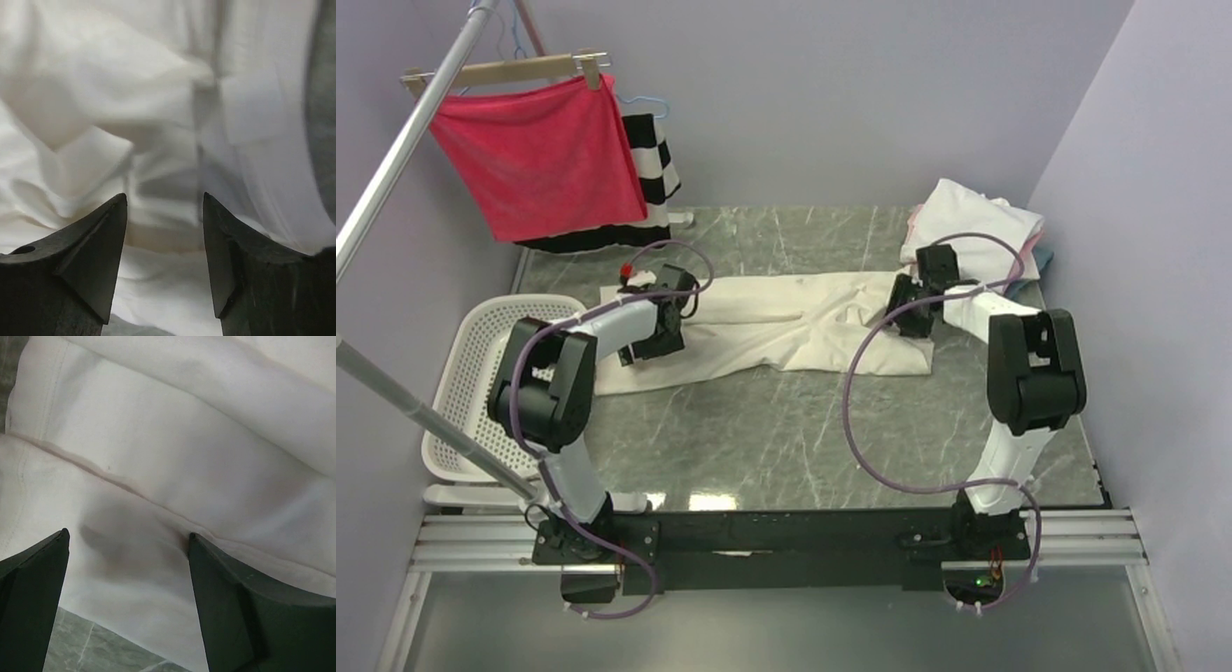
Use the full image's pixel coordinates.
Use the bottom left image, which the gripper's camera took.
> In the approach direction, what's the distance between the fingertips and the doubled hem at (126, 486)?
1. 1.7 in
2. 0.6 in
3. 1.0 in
3.
